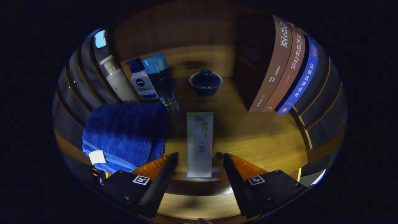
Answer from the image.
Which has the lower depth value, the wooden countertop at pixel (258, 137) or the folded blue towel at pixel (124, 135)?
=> the folded blue towel
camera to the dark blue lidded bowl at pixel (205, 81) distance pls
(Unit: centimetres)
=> 20.7 centimetres
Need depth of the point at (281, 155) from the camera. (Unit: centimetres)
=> 14.5 centimetres
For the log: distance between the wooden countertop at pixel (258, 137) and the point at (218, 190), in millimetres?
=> 138 millimetres
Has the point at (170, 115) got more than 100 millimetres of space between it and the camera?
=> yes
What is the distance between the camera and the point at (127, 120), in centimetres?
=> 13.6 centimetres
